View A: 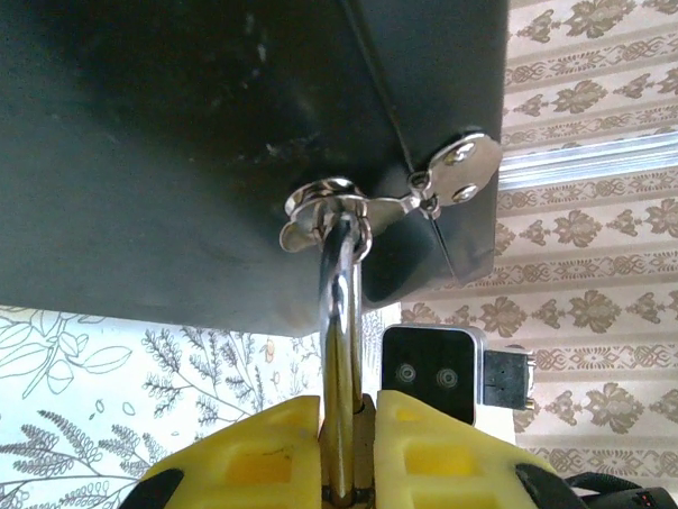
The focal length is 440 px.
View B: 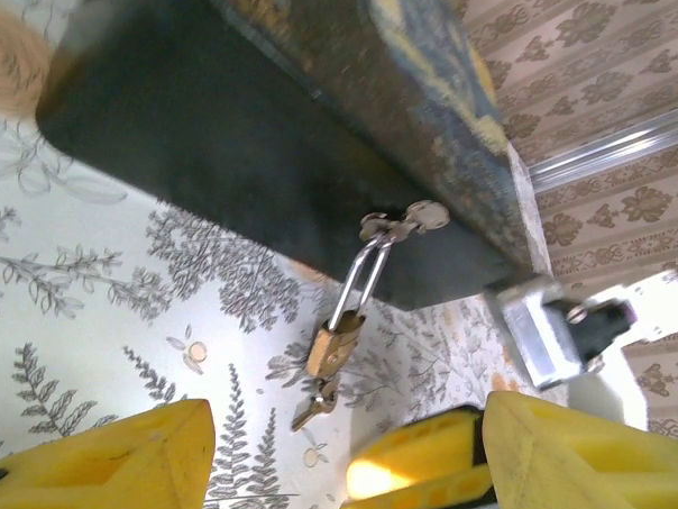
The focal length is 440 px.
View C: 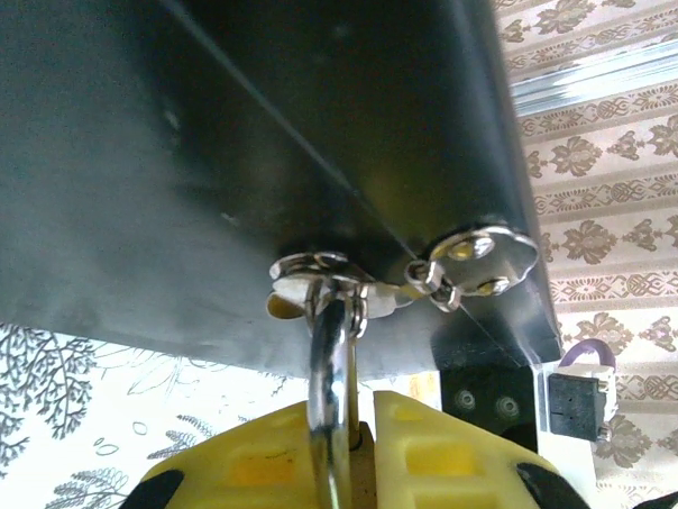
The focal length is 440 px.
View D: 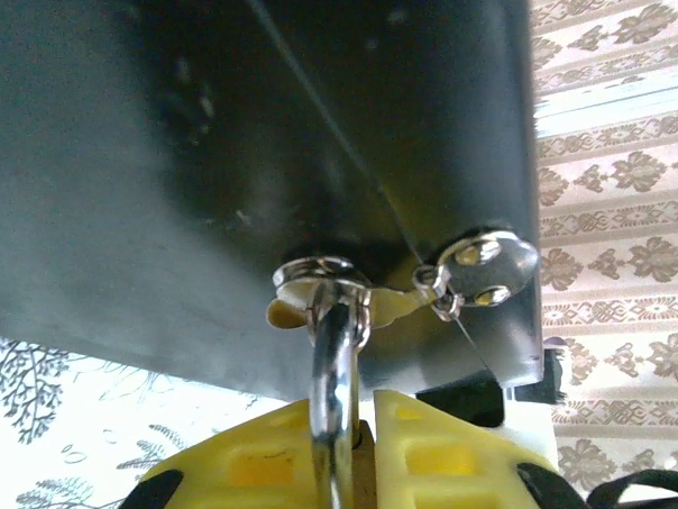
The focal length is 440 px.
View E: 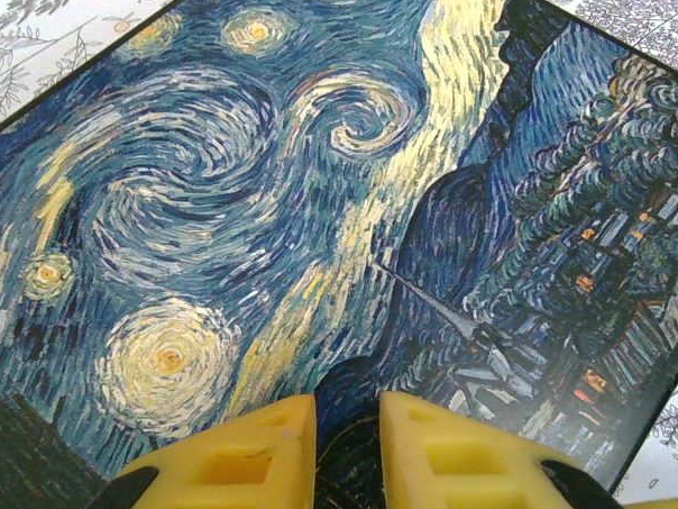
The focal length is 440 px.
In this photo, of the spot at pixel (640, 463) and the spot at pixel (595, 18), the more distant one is the spot at pixel (595, 18).
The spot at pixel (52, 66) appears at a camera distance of 245 mm.
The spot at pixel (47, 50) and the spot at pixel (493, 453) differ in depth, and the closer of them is the spot at pixel (493, 453).
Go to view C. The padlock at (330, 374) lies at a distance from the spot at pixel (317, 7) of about 45 mm.
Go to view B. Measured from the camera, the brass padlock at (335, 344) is 194 mm away.
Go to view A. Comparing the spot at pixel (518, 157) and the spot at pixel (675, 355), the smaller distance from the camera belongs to the spot at pixel (675, 355).
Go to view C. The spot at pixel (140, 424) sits 121 mm from the camera.
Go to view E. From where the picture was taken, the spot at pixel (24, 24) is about 258 mm away.
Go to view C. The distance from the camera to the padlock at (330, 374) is 61 mm.
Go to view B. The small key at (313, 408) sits 202 mm from the camera.
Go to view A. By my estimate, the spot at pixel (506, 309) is 711 mm from the camera.
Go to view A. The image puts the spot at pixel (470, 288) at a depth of 739 mm.
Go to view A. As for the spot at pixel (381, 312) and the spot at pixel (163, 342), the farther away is the spot at pixel (381, 312).
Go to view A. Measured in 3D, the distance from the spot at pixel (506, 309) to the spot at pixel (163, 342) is 638 mm.
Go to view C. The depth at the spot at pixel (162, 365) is 130 mm.
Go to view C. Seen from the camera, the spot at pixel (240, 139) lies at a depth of 48 mm.
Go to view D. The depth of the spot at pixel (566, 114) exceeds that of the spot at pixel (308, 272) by 653 mm.
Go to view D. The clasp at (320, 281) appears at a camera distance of 66 mm.
